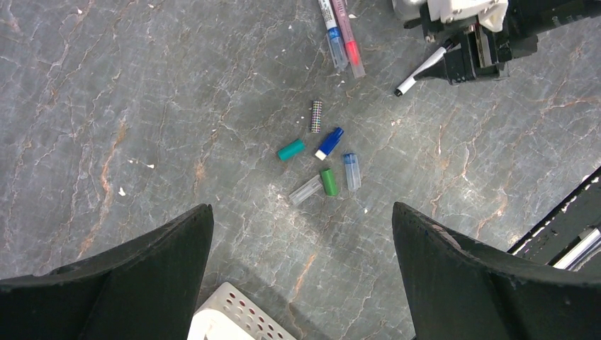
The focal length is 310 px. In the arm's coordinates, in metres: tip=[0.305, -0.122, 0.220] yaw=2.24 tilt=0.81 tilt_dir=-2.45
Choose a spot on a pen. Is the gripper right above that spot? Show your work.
Pen: pixel (334, 40)
Spot straight below the gripper: (307, 173)
Error right in the picture ≈ 0.032 m
Error up in the picture ≈ 0.147 m
Picture right, in the arm's axes = (cos(yaw), sin(yaw)) = (cos(2.24), sin(2.24)) = (-0.620, 0.784)
Picture up, in the arm's axes = (-sin(yaw), cos(yaw)) = (-0.784, -0.620)
Move = error right × picture right + error up × picture up = 0.032 × (-0.620, 0.784) + 0.147 × (-0.784, -0.620) = (-0.135, -0.066) m
Goal = tip + move = (0.305, -0.122) + (-0.135, -0.066) = (0.170, -0.188) m
Distance to move = √((-0.135)² + (-0.066)²) = 0.150 m
Lined up (within 0.02 m)? 0.150 ≥ 0.02, so no
